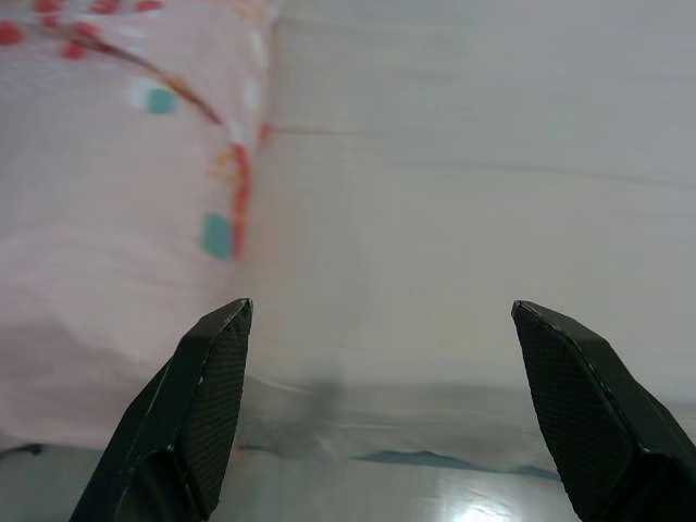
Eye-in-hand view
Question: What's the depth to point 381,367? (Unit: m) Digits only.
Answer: 0.347

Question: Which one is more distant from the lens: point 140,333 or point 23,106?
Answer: point 23,106

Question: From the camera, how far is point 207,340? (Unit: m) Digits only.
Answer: 0.085

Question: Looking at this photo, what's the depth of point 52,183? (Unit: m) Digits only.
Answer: 0.304

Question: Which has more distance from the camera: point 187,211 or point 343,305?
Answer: point 343,305

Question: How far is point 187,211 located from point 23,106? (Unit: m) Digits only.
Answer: 0.176

